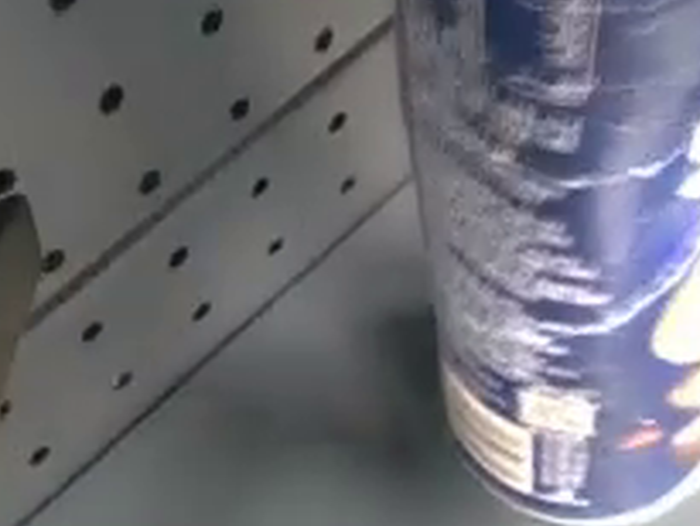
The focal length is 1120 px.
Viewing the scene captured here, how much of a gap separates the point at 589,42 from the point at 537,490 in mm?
125

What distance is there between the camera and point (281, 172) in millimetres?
238

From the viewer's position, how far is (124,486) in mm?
251

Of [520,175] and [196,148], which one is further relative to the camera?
[196,148]

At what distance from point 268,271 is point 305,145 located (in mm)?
35

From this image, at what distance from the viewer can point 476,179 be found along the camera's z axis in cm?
14.5

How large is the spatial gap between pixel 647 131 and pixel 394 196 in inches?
6.13

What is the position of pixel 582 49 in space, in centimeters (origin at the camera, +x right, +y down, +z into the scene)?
(2.4, -2.2, 11.7)

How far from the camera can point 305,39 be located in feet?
0.71

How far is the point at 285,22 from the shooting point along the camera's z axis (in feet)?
0.69

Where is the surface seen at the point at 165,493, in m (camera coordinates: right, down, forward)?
(-0.041, 0.051, 0.249)

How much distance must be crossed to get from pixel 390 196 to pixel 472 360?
98 mm

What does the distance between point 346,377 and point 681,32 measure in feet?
0.52

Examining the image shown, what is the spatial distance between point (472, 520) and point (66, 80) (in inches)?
5.03

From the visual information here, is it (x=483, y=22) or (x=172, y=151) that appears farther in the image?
(x=172, y=151)

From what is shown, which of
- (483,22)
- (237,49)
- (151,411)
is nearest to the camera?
(483,22)

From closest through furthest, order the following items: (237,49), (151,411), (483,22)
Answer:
1. (483,22)
2. (237,49)
3. (151,411)

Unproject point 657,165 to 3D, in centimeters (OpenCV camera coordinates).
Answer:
(3.6, -1.1, 13.1)

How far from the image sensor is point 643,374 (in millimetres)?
174

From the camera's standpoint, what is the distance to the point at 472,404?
8.03 inches

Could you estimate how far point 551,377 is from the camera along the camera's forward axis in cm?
17.8

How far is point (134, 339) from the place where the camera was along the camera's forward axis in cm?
23.7
